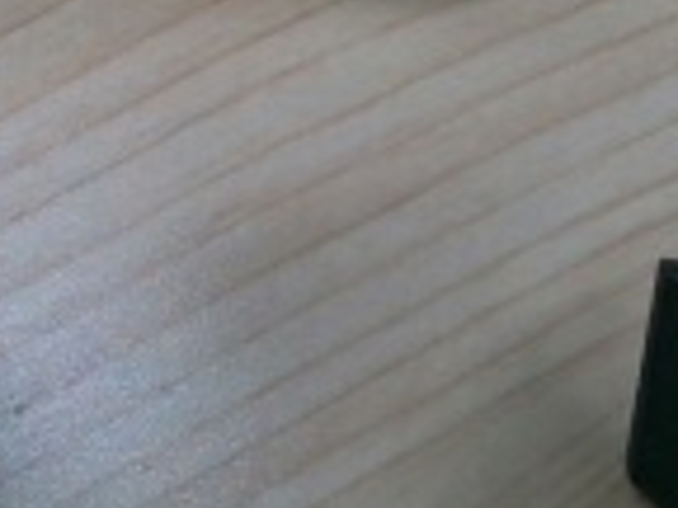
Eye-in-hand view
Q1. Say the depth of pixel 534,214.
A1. ~12.5 centimeters

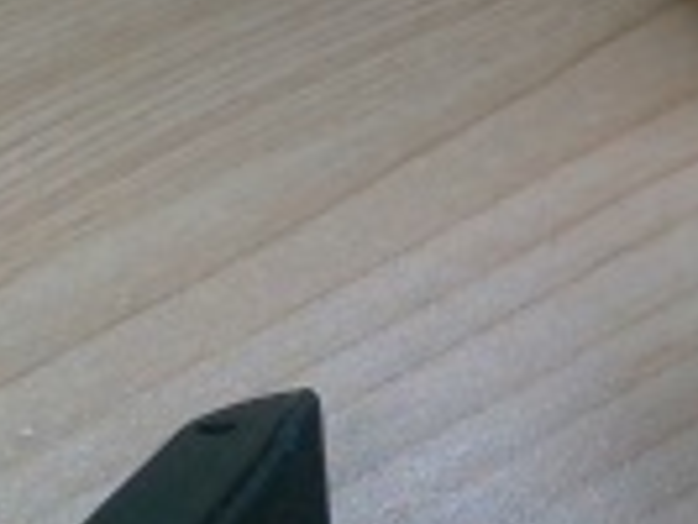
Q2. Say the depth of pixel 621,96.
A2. ~13.7 centimeters

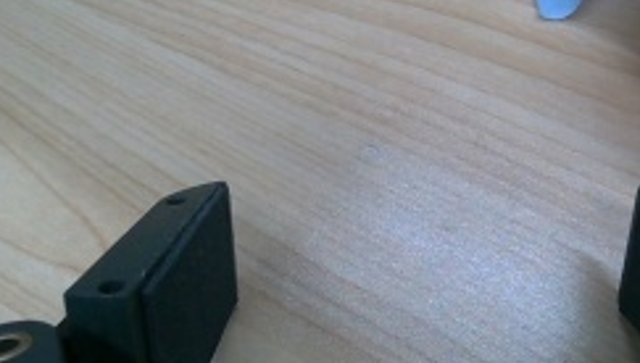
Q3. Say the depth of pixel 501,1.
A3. ~13.7 centimeters

